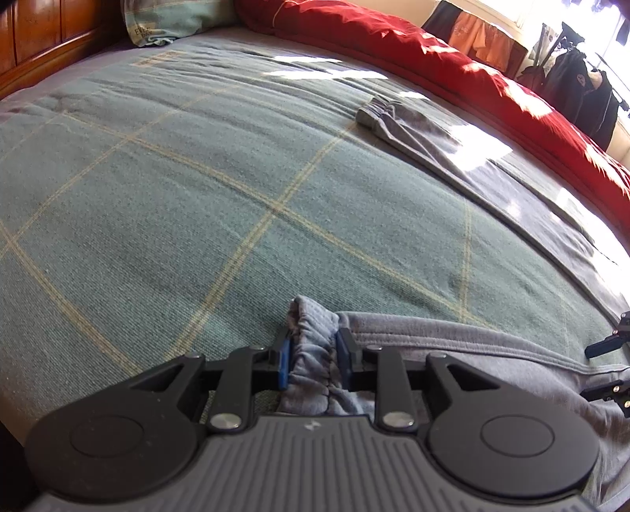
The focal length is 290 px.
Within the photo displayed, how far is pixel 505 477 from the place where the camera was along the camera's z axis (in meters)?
0.037

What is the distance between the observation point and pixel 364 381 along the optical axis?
100 millimetres

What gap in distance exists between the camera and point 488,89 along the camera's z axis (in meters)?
0.556

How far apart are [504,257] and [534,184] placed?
1.175ft

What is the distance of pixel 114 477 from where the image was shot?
0.036 metres

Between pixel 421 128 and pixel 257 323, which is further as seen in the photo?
pixel 421 128

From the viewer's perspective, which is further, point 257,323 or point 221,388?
point 257,323

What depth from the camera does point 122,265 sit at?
15.1 cm

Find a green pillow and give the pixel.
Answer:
(169, 19)

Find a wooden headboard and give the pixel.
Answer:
(35,35)

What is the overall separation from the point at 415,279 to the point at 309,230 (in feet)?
0.278

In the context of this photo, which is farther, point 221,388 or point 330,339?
point 330,339

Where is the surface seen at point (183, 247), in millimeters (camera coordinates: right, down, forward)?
(-80, -11, 169)

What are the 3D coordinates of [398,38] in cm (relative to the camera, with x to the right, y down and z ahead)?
(21.9, -58.0, 56.1)

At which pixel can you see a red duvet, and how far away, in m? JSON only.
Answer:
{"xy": [452, 66], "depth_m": 0.557}

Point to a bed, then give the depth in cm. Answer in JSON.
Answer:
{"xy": [165, 189], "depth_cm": 19.3}

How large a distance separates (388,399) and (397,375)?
0.014m

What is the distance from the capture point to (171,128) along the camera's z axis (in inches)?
9.47

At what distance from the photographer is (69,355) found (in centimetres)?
11.3

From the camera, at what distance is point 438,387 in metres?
0.078

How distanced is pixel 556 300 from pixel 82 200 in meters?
0.468
